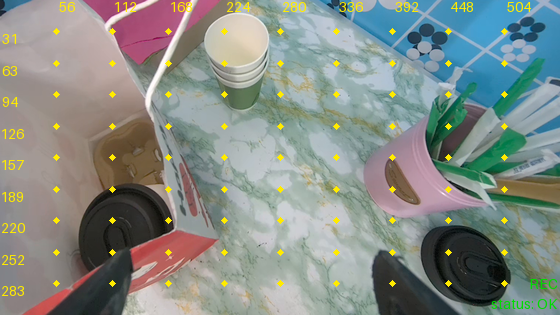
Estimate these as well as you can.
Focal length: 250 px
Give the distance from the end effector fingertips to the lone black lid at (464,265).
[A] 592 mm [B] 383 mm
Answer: B
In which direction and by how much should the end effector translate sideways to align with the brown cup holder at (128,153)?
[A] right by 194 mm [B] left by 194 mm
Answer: B
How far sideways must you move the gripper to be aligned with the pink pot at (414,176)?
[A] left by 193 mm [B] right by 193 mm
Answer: B
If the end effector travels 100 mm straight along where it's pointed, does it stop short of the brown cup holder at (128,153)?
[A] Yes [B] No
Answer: A
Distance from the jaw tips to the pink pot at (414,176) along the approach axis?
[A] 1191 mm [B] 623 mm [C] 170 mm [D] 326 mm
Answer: C
